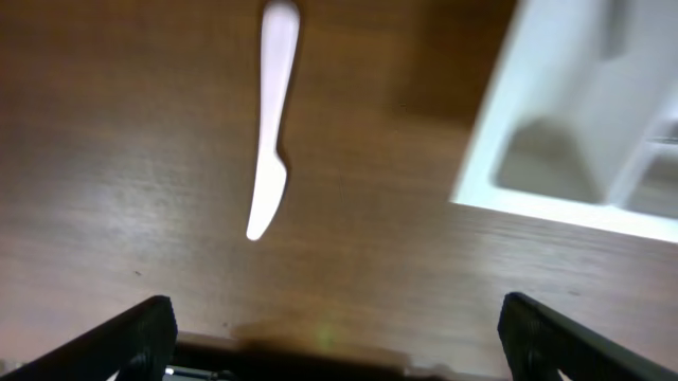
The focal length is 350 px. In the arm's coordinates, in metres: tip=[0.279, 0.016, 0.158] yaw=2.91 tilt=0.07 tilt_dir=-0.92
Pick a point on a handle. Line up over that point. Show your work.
Handle: at (279, 40)
Going straight down, the gripper lands at: (352, 146)
Gap right in the picture ≈ -0.047 m
Gap up in the picture ≈ 0.069 m
Picture right, in the arm's axes = (cos(yaw), sin(yaw)) = (cos(2.91), sin(2.91)) = (-0.973, 0.230)
Picture up, in the arm's axes = (-sin(yaw), cos(yaw)) = (-0.230, -0.973)
Move = gap right × picture right + gap up × picture up = -0.047 × (-0.973, 0.230) + 0.069 × (-0.230, -0.973) = (0.030, -0.078) m
Goal = tip + move = (0.279, 0.016) + (0.030, -0.078) = (0.309, -0.062) m
Length of the move = √(0.030² + (-0.078)²) = 0.084 m
Lined up before moving (within 0.02 m)? 0.084 ≥ 0.02, so no
